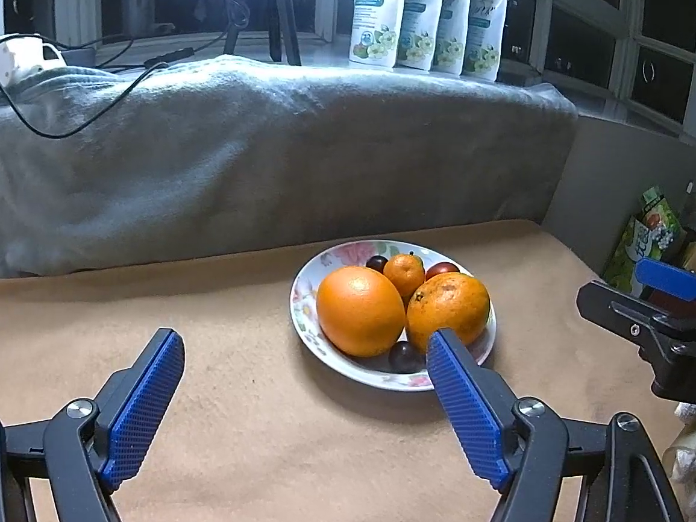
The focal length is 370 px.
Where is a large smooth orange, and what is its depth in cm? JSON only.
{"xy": [361, 313], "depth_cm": 25.8}
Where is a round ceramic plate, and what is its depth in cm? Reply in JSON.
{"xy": [374, 373], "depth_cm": 25.5}
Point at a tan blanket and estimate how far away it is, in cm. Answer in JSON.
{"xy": [281, 471], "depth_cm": 20.4}
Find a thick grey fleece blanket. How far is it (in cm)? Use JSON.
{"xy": [223, 155], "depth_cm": 30.5}
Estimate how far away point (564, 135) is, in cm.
40.1
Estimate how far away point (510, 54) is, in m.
1.153
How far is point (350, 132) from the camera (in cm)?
33.3
